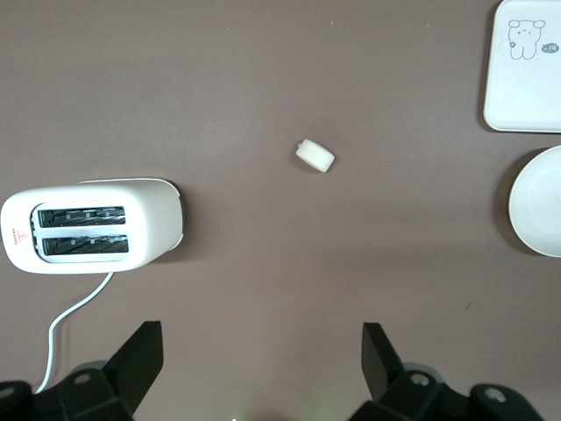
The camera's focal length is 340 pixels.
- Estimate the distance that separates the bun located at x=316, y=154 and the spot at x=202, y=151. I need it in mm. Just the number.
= 210
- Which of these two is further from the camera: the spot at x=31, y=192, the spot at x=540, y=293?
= spot at x=540, y=293
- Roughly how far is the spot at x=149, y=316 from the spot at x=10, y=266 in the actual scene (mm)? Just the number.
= 291
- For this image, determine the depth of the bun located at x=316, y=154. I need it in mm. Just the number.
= 579
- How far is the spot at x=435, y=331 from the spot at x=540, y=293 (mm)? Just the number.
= 209
